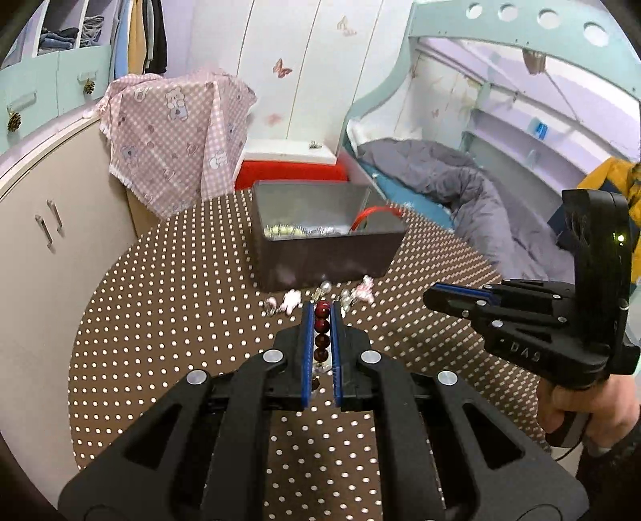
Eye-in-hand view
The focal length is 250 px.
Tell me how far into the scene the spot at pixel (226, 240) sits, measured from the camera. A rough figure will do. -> Its depth is about 27 centimetres.
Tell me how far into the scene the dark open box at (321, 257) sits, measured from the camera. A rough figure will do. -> Its depth is about 22 centimetres.
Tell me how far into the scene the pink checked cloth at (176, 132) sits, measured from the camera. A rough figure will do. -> Its depth is about 72 centimetres.
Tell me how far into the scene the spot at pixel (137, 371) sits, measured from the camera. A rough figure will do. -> Its depth is about 14 centimetres.
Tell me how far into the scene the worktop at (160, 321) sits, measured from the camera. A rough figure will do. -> Its depth is about 18 centimetres.
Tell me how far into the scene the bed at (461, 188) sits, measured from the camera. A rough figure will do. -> Its depth is about 103 centimetres.
